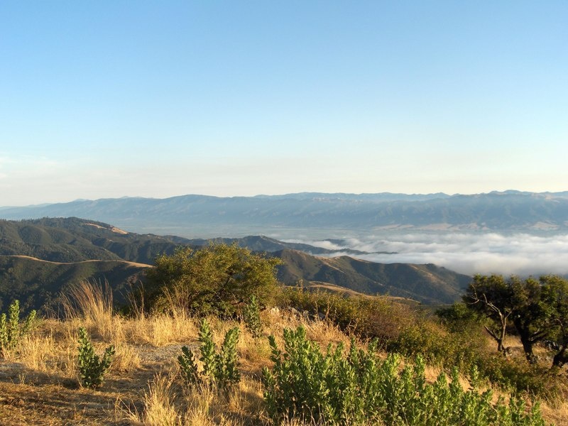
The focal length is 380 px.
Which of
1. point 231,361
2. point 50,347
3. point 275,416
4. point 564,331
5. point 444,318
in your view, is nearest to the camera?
point 275,416

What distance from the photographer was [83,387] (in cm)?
470

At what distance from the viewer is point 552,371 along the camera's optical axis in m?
16.0

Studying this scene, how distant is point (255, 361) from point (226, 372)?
1.69 meters

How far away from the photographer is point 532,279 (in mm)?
25641

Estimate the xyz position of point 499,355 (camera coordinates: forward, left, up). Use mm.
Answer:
(15523, -8843, -5842)

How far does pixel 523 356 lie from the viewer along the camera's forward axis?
2345 cm

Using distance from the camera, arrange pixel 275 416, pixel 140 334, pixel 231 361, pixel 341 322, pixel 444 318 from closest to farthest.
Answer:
pixel 275 416 → pixel 231 361 → pixel 140 334 → pixel 341 322 → pixel 444 318

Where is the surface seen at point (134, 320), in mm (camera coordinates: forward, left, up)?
(9898, 3911, -2815)

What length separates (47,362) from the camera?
5602mm

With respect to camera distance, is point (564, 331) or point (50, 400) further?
point (564, 331)

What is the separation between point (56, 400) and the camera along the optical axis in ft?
14.0

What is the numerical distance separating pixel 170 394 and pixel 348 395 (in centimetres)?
222

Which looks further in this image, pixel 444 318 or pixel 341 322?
pixel 444 318

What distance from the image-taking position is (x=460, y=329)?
26.4 metres

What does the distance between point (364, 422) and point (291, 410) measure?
0.90 metres

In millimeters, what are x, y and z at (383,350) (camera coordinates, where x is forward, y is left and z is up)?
(9961, -2608, -3618)

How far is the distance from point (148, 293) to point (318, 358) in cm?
1147

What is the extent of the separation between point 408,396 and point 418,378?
427mm

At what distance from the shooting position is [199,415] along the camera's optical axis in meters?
3.87

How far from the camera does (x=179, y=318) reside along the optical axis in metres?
8.79

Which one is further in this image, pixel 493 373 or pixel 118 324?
pixel 493 373

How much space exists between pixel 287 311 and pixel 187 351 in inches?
324
